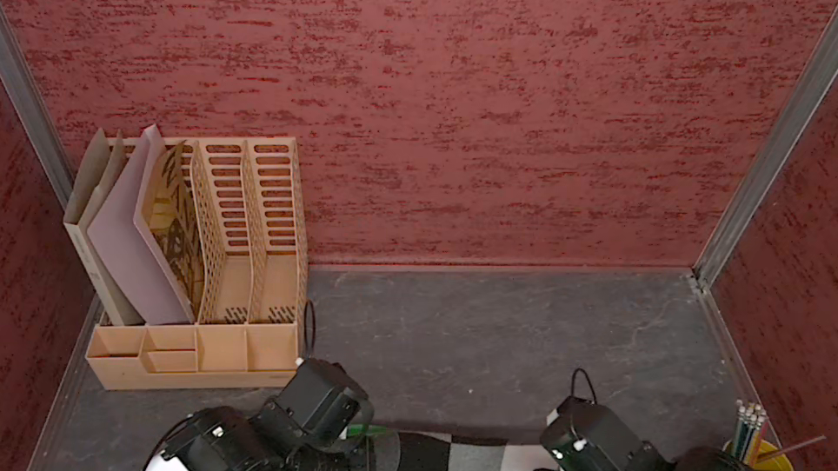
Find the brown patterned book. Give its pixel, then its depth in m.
(171, 209), 1.026 m
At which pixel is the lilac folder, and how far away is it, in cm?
(139, 277), 97.0 cm
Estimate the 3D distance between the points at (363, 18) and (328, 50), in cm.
7.2
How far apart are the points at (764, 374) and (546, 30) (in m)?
0.69
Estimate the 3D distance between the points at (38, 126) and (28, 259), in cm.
21.1
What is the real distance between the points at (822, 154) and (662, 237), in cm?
30.3
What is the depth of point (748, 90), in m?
0.98
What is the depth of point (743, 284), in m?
1.16
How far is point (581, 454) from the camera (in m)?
0.54
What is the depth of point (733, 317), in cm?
119.8
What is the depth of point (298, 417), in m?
0.54
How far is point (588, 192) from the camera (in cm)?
113.2
